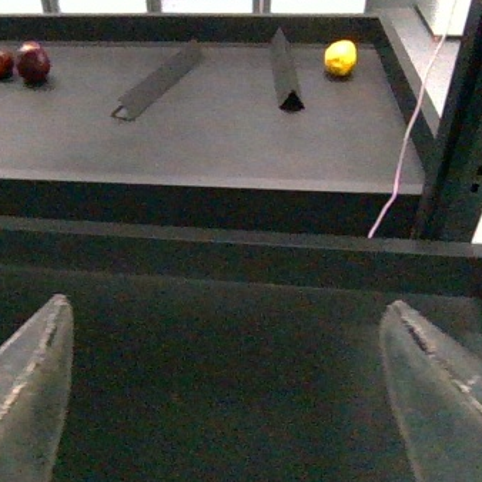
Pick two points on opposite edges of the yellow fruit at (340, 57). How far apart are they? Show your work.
Real size ≈ 7.8 cm
Endpoints: (340, 40), (340, 76)
Size in the image = 76 − 40 = 36 px
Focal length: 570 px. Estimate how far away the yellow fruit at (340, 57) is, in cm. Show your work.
Depth = focal length × real size / size in the image = 570 × 7.8 / 36 = 123.5 cm
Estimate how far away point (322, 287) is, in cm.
73.4
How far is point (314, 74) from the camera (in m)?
1.223
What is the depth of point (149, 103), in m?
1.147
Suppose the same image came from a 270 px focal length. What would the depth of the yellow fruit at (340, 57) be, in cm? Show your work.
Depth = focal length × real size / size in the image = 270 × 7.8 / 36 = 58.5 cm
